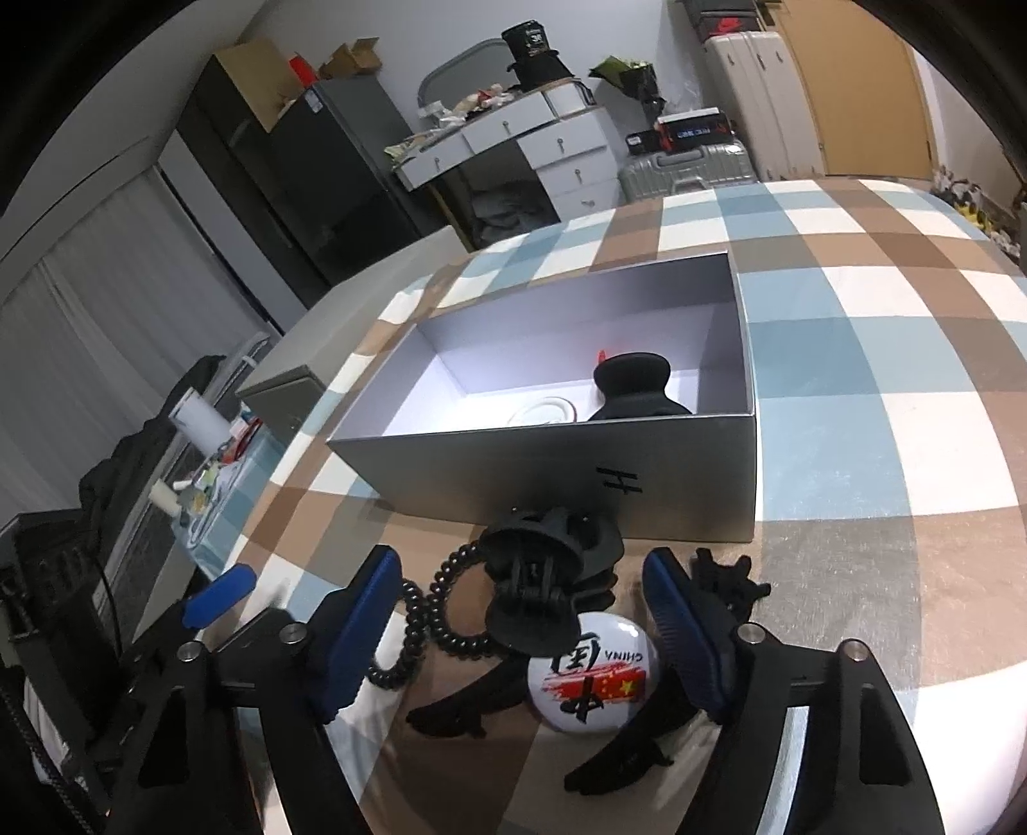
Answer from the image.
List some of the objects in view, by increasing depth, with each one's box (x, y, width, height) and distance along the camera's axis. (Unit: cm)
- round white badge: [528, 613, 132, 121]; 10.6 cm
- black claw hair clip: [478, 507, 145, 150]; 10.7 cm
- black claw hair clip: [589, 352, 103, 69]; 14.6 cm
- black spiral hair tie: [367, 542, 134, 148]; 15.4 cm
- gray cardboard box: [329, 253, 428, 288]; 24.1 cm
- gray cardboard box: [237, 226, 230, 218]; 47.8 cm
- white cup: [169, 388, 62, 69]; 88.9 cm
- silver suitcase: [619, 142, 139, 60]; 101.6 cm

